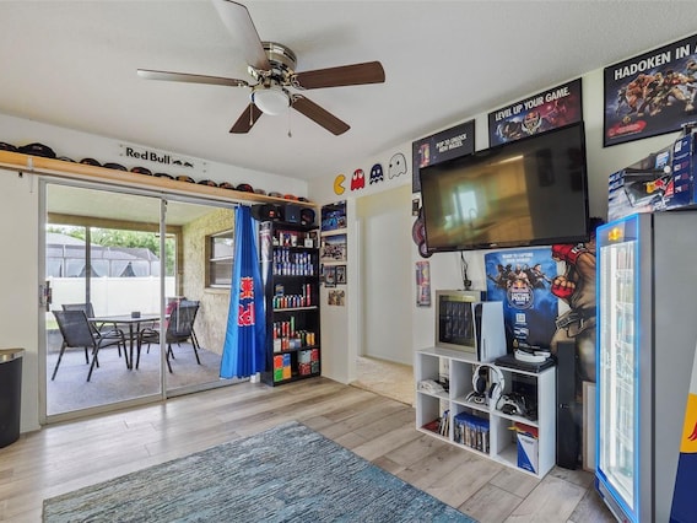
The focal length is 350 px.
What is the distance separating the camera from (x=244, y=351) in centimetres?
412

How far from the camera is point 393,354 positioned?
208 inches

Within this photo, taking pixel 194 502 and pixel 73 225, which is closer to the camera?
pixel 194 502

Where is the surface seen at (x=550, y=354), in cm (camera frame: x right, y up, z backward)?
(142, -65, -239)

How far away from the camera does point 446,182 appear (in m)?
2.77

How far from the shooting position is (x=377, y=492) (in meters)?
2.08

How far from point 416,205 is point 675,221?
206 centimetres

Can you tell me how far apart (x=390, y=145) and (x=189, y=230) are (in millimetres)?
2531

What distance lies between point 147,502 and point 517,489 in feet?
7.14

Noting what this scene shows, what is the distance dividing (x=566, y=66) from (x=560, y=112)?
0.97ft

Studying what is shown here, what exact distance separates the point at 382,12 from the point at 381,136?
63.3 inches

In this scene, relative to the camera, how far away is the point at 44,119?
10.3ft

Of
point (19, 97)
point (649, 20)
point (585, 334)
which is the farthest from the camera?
point (19, 97)

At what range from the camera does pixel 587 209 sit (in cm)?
206

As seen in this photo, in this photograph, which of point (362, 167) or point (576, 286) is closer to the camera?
point (576, 286)

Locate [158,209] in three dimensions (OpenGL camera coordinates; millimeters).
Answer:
(-2039, 564, -3865)

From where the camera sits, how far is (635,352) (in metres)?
1.55

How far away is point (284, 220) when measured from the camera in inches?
171

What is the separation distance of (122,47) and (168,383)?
325 cm

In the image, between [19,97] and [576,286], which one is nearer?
[576,286]

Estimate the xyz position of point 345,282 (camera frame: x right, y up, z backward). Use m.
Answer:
(-0.03, -0.26, -4.27)

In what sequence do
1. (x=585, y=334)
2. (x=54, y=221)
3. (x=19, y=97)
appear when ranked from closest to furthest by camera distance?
1. (x=585, y=334)
2. (x=19, y=97)
3. (x=54, y=221)

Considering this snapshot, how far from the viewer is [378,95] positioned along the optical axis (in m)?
2.61
